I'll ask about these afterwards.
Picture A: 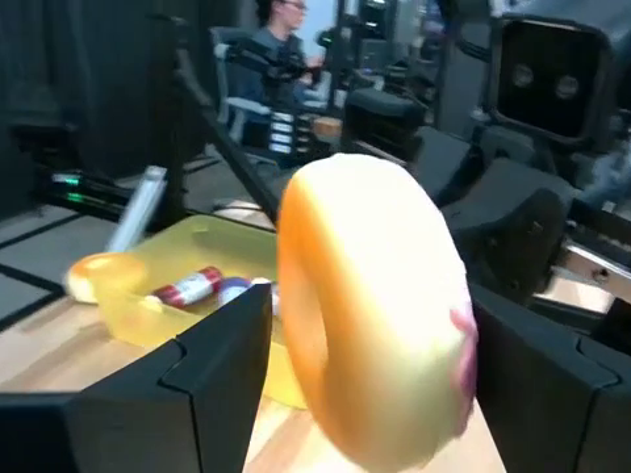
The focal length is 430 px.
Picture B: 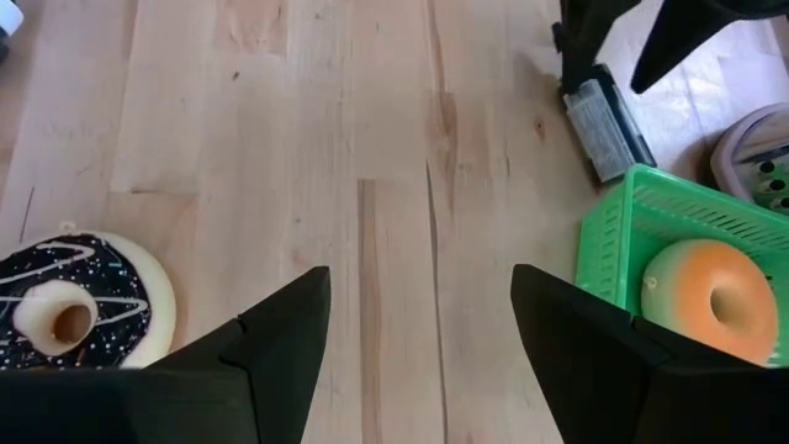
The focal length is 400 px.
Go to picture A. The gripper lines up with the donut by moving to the left.
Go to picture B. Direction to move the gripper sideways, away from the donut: left.
